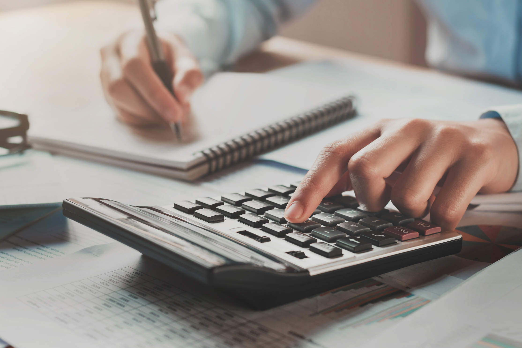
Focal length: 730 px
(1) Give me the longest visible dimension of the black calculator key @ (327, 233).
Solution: 1.6 cm
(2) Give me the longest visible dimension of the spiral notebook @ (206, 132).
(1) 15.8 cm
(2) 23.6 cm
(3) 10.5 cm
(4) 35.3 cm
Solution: 2
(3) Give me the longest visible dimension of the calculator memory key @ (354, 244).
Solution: 1.7 cm
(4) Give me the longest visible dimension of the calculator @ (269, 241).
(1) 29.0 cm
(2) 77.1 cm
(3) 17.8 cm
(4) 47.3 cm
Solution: 3
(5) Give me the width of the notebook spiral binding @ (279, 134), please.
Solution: 1.5 cm
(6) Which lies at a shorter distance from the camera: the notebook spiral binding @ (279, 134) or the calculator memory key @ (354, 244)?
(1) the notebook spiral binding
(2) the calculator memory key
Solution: 2
